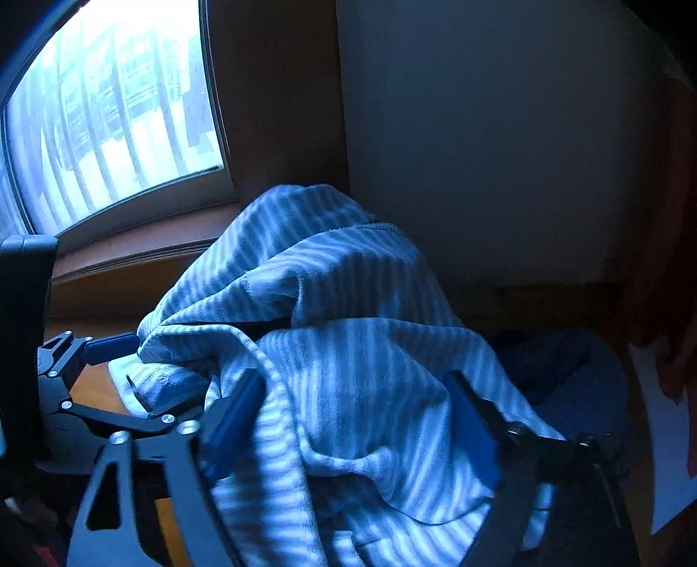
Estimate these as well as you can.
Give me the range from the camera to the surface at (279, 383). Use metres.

The surface at (279, 383) sits about 0.099 m away.

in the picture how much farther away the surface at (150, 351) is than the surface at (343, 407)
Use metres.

The surface at (150, 351) is farther by 0.037 m.

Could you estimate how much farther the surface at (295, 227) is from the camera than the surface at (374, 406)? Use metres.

It's 0.051 m deeper.

